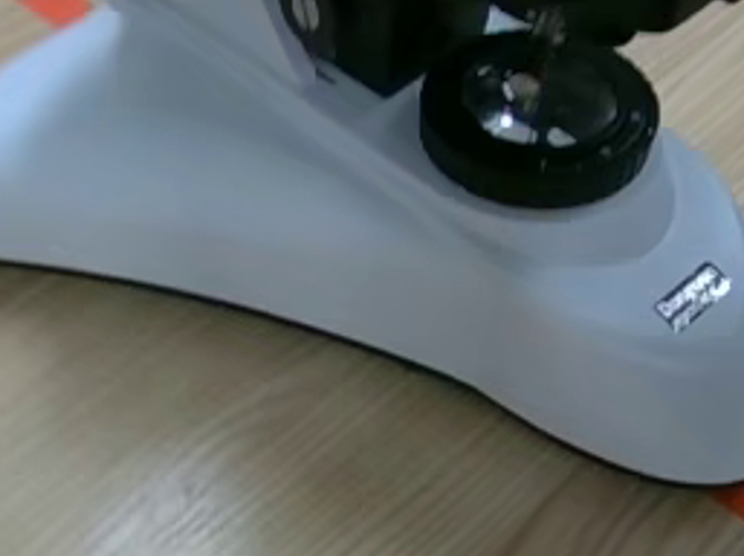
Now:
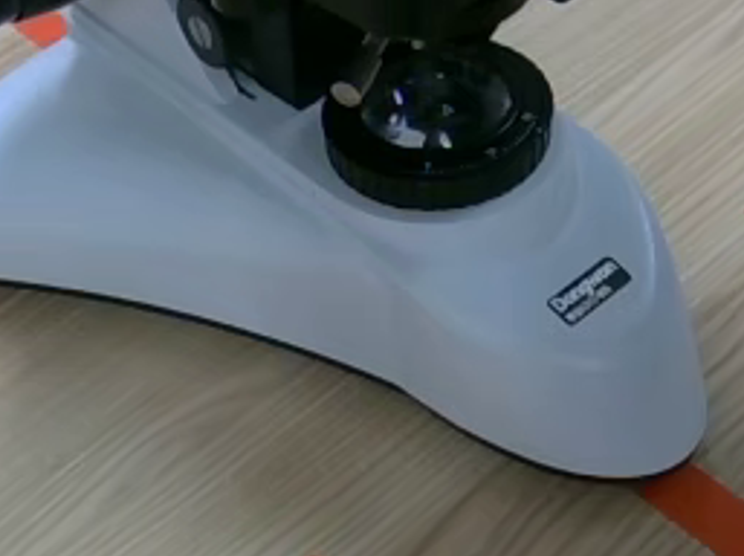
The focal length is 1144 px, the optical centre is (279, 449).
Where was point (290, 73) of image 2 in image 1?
[386, 60]
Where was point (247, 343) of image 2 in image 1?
[300, 337]
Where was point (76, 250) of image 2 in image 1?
[130, 235]
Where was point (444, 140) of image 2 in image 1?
[558, 137]
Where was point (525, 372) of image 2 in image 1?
[631, 377]
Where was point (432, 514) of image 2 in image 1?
[515, 518]
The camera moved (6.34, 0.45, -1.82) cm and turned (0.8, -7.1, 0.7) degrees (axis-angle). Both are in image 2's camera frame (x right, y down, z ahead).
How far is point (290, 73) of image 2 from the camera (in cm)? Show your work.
Match in image 1: (386, 60)
Lens distortion: small
Without the rotation = (386, 60) rotated by (-0.8, 7.1, -0.7) degrees = (526, 68)
Disparity in x = 526 - 290 = 236 px
Pixels from centre = 526 - 279 = 247 px
Depth = (focal length × move right - pixels from centre × move ahead) / disparity = (1144 × 6.34 - 247 × (-1.82)) / 236 = (7252.96 - (-449.54)) / 236 = 7702.5 / 236 = 32.6 cm
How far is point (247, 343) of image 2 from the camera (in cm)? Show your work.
Match in image 1: (300, 337)
Lens distortion: small
Without the rotation = (300, 337) rotated by (-0.8, 7.1, -0.7) degrees = (441, 351)
Disparity in x = 441 - 247 = 194 px
Pixels from centre = 441 - 279 = 162 px
Depth = (focal length × move right - pixels from centre × move ahead) / disparity = (1144 × 6.34 - 162 × (-1.82)) / 194 = (7252.96 - (-294.84)) / 194 = 7547.8 / 194 = 38.9 cm
